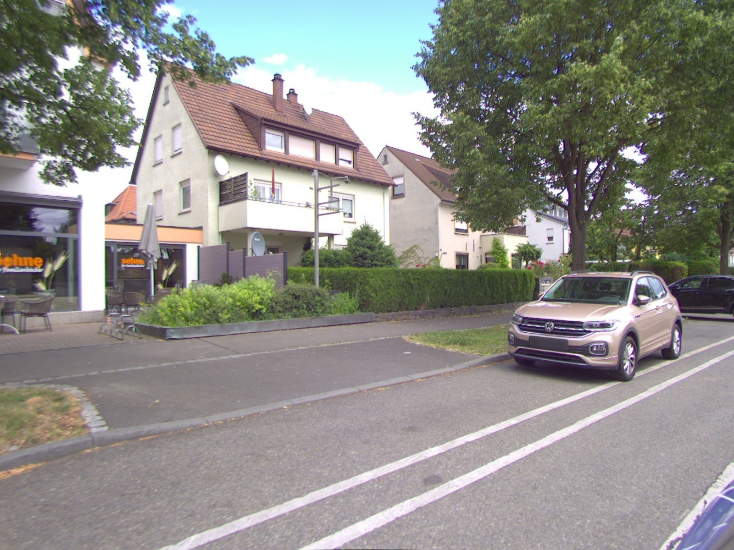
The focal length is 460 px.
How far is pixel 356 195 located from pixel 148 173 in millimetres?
11314

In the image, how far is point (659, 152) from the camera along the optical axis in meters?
14.1

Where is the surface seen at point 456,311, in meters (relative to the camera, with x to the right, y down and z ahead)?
(2.88, 1.13, 14.70)

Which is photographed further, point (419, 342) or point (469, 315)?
point (469, 315)

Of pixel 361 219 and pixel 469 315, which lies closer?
pixel 469 315

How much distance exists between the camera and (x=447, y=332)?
10349 millimetres

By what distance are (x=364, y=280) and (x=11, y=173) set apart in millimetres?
8830

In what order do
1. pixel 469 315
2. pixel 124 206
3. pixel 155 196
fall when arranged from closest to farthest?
pixel 469 315
pixel 155 196
pixel 124 206

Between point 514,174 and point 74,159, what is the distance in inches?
365

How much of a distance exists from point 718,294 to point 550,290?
1163 centimetres

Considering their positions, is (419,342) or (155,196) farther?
(155,196)

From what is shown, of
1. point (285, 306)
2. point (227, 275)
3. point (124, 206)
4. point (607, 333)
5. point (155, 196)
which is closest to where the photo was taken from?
point (607, 333)

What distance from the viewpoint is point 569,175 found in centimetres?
1544

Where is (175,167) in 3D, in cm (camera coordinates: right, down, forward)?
(-929, -501, 2199)

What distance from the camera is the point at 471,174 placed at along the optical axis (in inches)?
463

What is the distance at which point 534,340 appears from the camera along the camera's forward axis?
6.88m

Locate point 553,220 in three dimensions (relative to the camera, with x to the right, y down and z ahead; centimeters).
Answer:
(1786, -506, 4346)

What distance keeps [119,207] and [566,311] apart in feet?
146

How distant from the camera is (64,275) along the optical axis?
1474cm

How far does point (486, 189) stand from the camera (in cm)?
1107

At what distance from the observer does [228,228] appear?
19.1m

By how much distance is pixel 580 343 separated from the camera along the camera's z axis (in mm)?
6423

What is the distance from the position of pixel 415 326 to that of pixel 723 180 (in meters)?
22.6
